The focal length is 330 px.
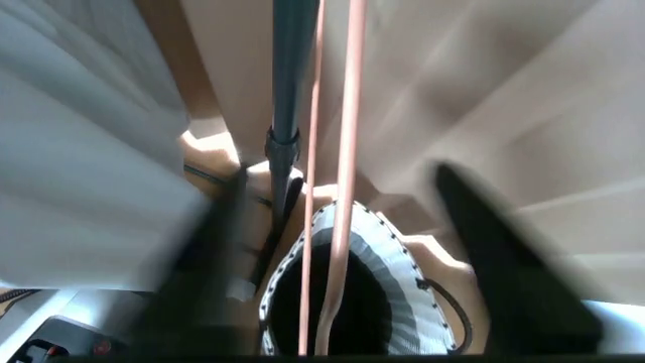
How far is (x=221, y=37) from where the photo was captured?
0.472 metres

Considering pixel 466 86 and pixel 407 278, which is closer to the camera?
pixel 466 86

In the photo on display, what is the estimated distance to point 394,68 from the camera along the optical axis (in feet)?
1.441

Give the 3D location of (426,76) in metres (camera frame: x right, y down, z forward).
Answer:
(0.140, -0.145, 0.434)

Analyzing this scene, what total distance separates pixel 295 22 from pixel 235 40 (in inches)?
15.65

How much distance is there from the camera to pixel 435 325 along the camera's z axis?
25.33 inches

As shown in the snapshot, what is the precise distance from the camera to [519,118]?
1.449 ft

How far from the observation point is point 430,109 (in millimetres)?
494

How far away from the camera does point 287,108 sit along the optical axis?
0.197 meters

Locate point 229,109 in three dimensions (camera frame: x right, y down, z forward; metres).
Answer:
(-0.202, -0.167, 0.720)

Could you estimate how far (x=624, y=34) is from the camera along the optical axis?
0.966ft

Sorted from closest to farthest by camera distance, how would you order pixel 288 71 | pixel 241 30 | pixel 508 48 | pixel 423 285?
pixel 288 71 < pixel 508 48 < pixel 241 30 < pixel 423 285

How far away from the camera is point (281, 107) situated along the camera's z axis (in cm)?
19.6

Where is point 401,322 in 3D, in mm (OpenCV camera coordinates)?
(195, 332, 795)

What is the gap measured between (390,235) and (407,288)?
140mm

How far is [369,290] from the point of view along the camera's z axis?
35.34 inches

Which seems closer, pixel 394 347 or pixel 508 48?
pixel 508 48

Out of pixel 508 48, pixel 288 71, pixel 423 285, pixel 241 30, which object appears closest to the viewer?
pixel 288 71

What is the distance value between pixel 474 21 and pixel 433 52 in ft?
0.212

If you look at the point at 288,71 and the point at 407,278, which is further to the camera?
the point at 407,278

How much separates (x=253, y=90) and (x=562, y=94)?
482 millimetres

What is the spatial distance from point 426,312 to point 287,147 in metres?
0.550

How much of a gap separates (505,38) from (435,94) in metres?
0.127
